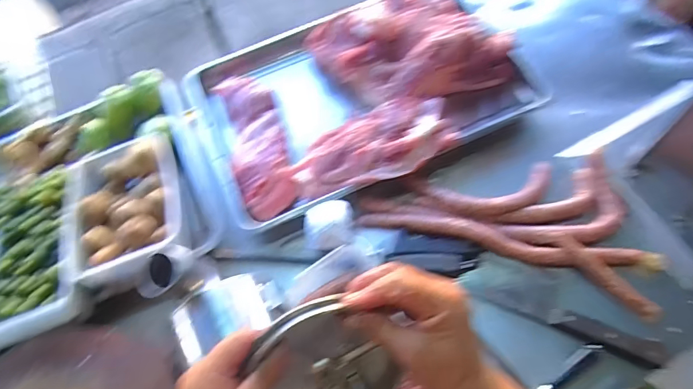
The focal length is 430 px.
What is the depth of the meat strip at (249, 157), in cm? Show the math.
Edge pixels: (239, 76), (275, 217)
Real size ≈ 26.3 cm
Apparent size = √((275 - 239)² + (217 - 76)²) = 146 px
Depth = focal length · real size / apparent size = 430 · 26.3 / 146 = 77.5 cm
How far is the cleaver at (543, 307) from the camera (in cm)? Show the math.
Edge pixels: (465, 273), (669, 356)
Real size ≈ 32.0 cm
Apparent size = √((669 - 465)² + (356 - 273)²) = 220 px
Depth = focal length · real size / apparent size = 430 · 32.0 / 220 = 62.5 cm
